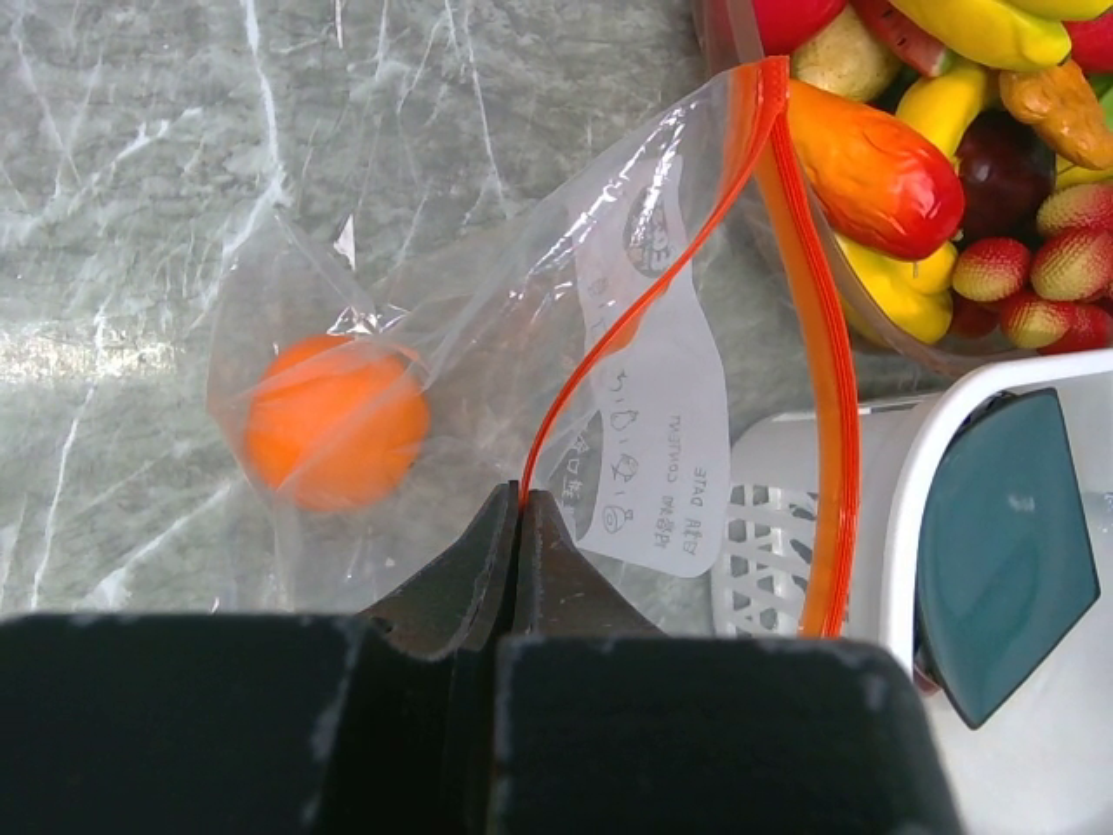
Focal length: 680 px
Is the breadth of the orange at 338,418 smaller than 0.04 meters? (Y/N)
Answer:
N
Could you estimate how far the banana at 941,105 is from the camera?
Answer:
0.350 meters
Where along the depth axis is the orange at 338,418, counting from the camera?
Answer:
0.291 meters
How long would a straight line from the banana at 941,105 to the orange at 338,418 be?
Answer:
0.341 meters
